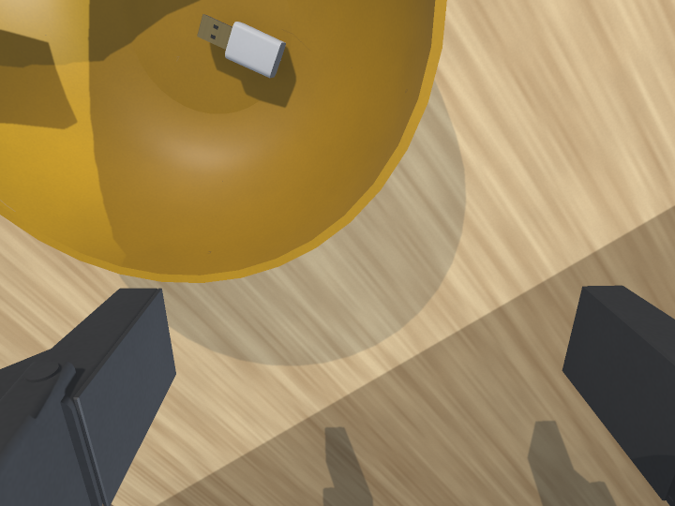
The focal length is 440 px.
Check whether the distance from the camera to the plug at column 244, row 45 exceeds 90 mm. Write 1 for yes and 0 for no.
1
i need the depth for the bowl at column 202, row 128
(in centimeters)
approx. 18.6 cm
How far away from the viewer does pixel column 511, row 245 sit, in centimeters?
approx. 20.7 cm
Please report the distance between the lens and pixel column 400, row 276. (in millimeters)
approx. 216 mm
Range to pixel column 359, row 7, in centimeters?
approx. 15.4 cm
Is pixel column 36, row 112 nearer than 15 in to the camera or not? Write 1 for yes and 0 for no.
1
